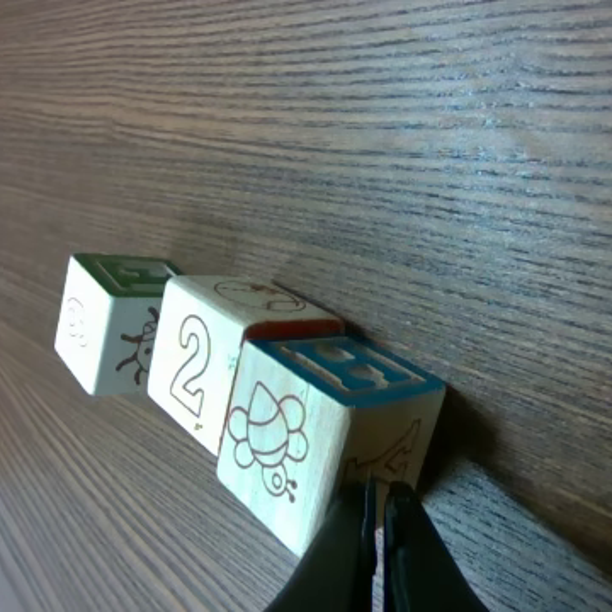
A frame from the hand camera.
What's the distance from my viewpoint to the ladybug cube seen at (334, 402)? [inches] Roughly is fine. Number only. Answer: 4
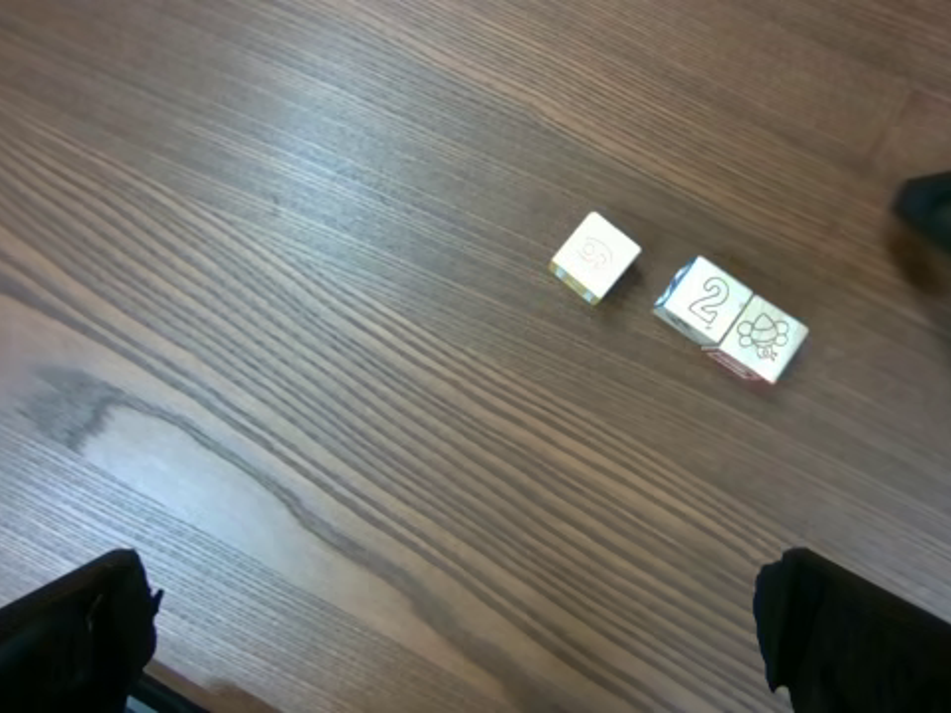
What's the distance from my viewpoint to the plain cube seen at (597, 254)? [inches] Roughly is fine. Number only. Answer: 12
